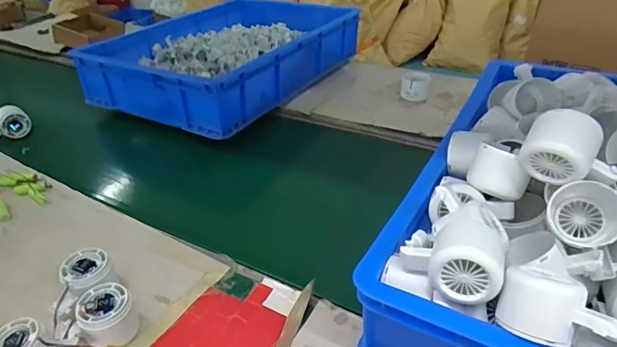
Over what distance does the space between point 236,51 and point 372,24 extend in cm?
199.6

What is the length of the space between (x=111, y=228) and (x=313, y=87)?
1.832ft

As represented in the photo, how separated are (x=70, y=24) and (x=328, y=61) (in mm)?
899

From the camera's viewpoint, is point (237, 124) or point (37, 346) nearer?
point (37, 346)

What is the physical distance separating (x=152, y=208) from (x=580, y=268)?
3.343ft

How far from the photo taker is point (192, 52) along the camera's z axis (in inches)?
42.70

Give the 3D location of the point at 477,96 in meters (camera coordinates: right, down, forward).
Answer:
(0.255, -0.118, 0.702)

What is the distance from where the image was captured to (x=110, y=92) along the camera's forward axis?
3.066ft

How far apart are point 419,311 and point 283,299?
0.190 m

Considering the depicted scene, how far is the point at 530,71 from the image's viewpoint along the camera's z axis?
72.4 cm

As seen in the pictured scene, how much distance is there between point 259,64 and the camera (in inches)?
34.24

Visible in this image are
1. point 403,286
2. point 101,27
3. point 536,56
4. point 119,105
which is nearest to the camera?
point 403,286

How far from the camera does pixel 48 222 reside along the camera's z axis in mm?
669

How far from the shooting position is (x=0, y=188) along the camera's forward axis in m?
0.734

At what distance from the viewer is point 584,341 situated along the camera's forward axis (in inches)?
14.16

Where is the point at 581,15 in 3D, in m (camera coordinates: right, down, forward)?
(1.345, -0.778, 2.299)

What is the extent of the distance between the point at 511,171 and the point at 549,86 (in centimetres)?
22.0

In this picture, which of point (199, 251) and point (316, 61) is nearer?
point (199, 251)

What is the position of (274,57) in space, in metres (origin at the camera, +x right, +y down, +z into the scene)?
(-0.069, -0.231, 0.907)

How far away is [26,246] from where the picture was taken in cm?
61.4

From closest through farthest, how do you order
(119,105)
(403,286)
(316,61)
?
(403,286) → (119,105) → (316,61)

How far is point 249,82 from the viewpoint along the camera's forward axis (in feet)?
2.792

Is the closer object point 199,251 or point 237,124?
point 199,251
